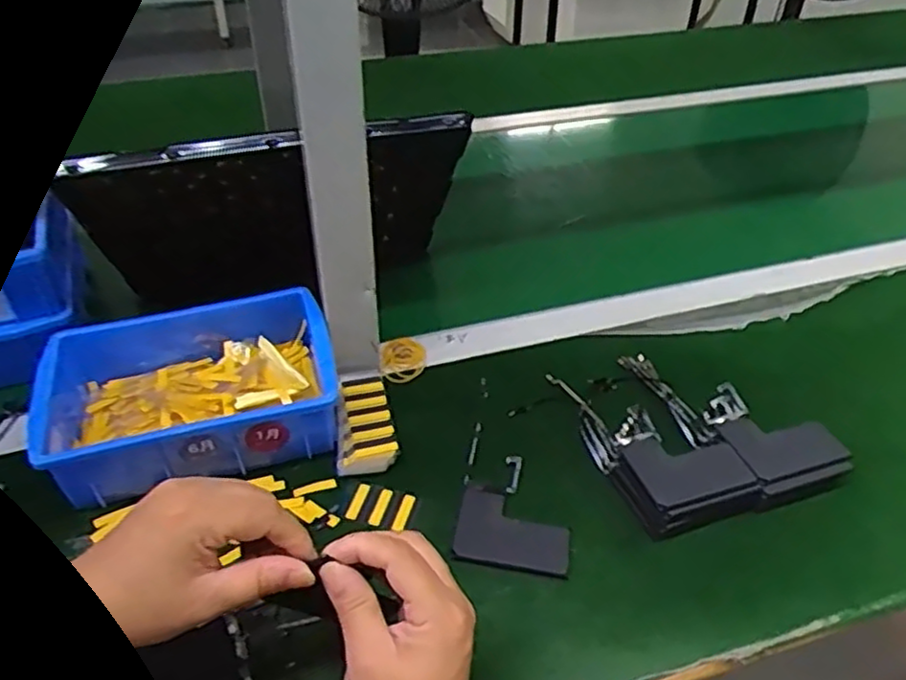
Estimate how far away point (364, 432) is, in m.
0.53
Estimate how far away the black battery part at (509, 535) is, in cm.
47.0
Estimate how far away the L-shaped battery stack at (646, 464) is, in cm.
51.9
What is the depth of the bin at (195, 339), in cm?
51.9
